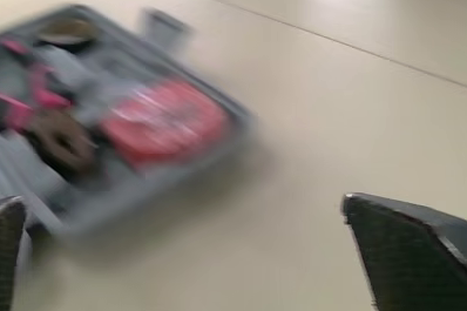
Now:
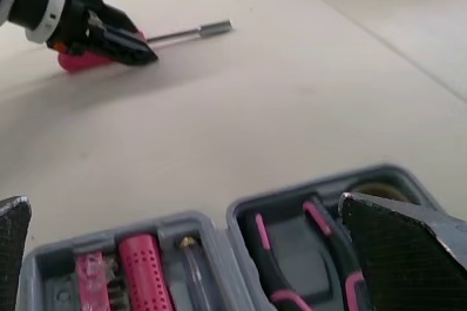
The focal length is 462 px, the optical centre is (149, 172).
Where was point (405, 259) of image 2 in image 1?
on the gripper
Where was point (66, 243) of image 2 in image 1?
out of view
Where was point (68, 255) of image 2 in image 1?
out of view
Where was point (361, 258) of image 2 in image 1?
on the gripper
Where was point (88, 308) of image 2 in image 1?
out of view
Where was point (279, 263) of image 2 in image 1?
out of view
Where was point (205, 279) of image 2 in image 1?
out of view
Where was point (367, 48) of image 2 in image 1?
out of view
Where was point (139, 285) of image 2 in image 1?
out of view
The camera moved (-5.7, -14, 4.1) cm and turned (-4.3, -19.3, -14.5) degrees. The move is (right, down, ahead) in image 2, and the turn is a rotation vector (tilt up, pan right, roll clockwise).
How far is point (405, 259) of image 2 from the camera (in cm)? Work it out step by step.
Same point in image 1: it moves with the camera, so can't triangulate
Depth by eye ≈ 7.9 cm
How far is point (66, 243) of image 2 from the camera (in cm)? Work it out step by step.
Same point in image 1: out of view, so can't triangulate
Depth by eye ≈ 27.9 cm
